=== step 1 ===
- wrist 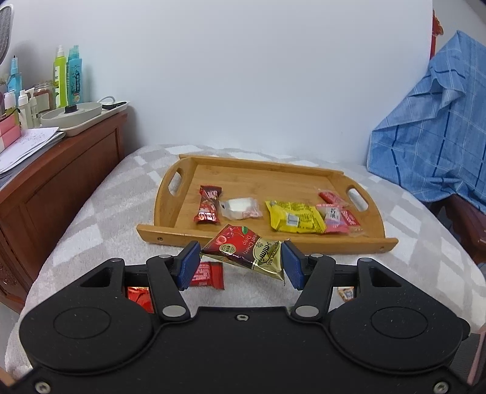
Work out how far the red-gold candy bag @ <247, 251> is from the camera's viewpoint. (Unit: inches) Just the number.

5.8

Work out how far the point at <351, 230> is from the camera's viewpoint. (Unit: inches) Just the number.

12.9

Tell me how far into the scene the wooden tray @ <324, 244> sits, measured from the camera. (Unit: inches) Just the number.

11.2

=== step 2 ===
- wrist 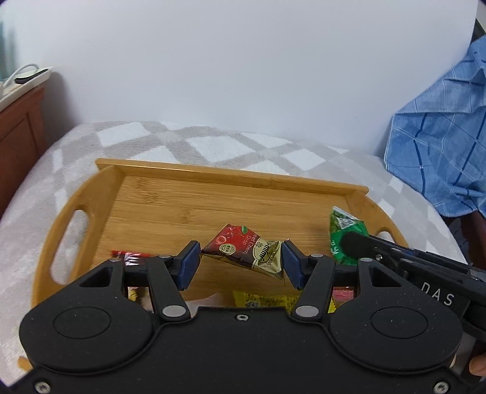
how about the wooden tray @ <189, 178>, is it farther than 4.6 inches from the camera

yep

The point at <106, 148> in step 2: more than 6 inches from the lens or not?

yep

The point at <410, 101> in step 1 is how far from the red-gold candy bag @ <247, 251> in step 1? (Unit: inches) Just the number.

33.1

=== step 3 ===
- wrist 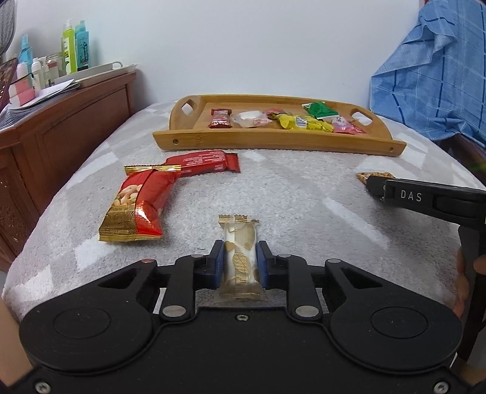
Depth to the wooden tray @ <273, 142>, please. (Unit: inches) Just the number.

11.6

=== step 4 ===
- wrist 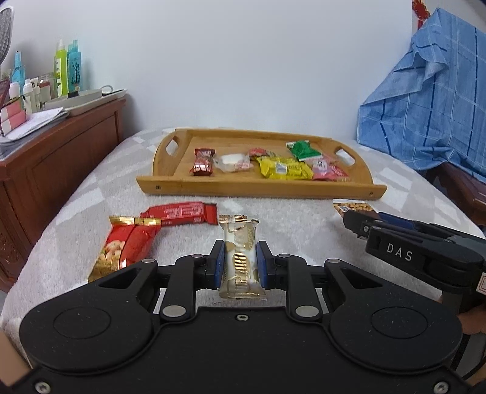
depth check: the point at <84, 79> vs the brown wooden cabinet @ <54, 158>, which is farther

point at <84, 79>

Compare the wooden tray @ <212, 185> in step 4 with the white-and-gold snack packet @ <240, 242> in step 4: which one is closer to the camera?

white-and-gold snack packet

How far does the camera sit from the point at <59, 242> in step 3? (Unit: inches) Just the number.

6.9

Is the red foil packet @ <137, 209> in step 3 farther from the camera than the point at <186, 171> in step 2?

nope

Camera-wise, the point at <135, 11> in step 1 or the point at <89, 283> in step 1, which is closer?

point at <89, 283> in step 1

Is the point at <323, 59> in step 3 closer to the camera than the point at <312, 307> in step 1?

nope

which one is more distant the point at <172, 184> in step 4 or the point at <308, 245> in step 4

point at <172, 184> in step 4

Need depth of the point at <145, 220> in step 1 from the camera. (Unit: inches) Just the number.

13.0

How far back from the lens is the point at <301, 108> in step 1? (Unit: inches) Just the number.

25.9

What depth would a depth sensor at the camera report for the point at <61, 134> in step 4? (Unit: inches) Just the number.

12.1

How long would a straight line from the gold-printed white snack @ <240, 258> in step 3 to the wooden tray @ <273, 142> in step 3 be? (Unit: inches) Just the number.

7.8

